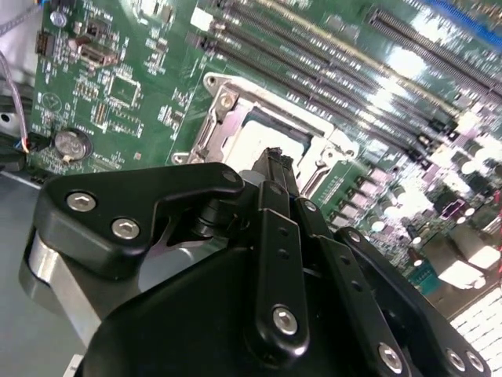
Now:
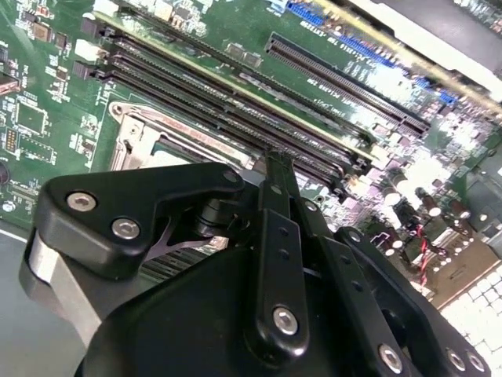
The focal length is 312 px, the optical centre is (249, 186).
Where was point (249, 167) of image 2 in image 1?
[332, 139]
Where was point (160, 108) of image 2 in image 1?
[253, 80]
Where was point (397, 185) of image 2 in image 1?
[474, 154]
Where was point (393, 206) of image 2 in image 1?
[465, 176]
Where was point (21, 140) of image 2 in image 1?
[110, 112]
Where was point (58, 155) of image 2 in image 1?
[144, 127]
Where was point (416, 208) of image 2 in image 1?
[487, 178]
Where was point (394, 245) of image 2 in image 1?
[467, 213]
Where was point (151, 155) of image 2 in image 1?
[242, 125]
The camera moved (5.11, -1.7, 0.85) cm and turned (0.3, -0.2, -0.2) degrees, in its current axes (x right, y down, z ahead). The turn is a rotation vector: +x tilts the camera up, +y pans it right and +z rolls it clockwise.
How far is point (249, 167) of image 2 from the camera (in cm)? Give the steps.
Match in image 1: (332, 139)
Lens distortion: small
Corrected for the turn = (332, 139) rotated by (-0.3, 0.2, 0.2) degrees = (333, 141)
Disparity in x = 333 − 249 = 84 px
Pixels from centre = 333 − 249 = 84 px
Depth = (focal length × move right − pixels from centre × move ahead) / disparity = (312 × 5.11 − 84 × 0.85) / 84 = (1594.32 − 71.4) / 84 = 1522.92 / 84 = 18.1 cm
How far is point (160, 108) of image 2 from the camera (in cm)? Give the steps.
Match in image 1: (253, 80)
Lens distortion: small
Corrected for the turn = (253, 80) rotated by (-0.3, 0.2, 0.2) degrees = (254, 82)
Disparity in x = 254 − 160 = 94 px
Pixels from centre = 254 − 249 = 5 px
Depth = (focal length × move right − pixels from centre × move ahead) / disparity = (312 × 5.11 − 5 × 0.85) / 94 = (1594.32 − 4.25) / 94 = 1590.07 / 94 = 16.9 cm
